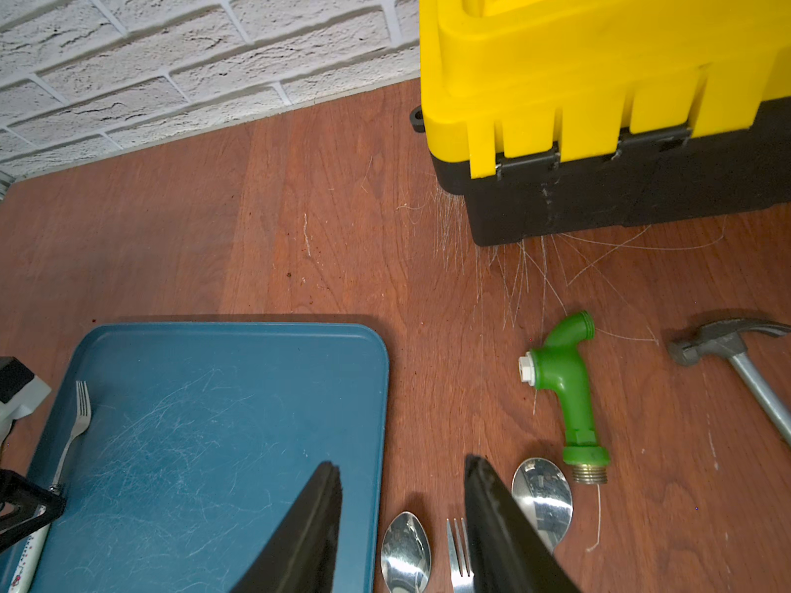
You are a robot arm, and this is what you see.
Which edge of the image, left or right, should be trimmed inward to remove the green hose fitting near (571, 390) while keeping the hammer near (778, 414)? left
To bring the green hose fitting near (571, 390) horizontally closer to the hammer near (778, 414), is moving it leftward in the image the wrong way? yes
